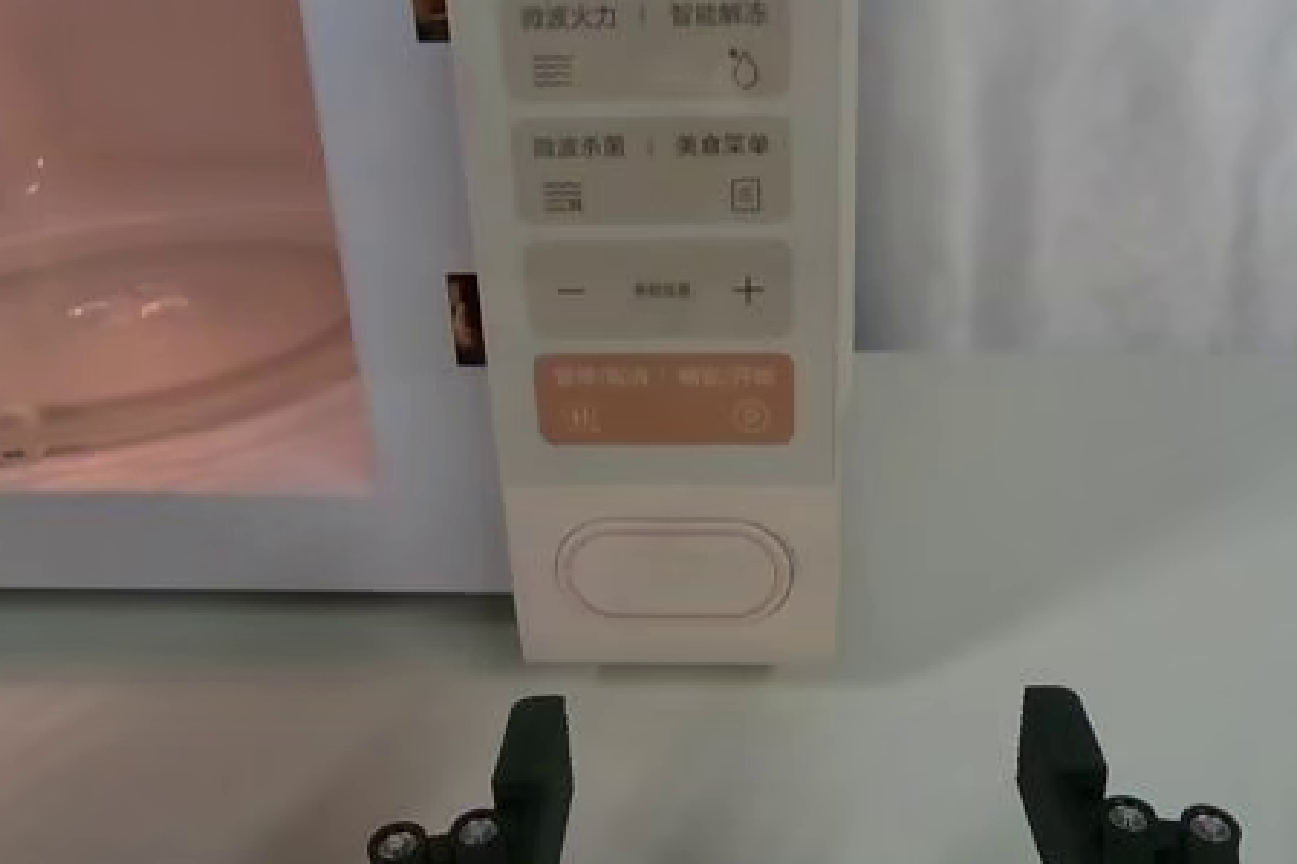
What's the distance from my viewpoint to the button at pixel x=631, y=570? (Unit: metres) 0.277 m
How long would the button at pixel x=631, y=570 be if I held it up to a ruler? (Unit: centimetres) 5.6 cm
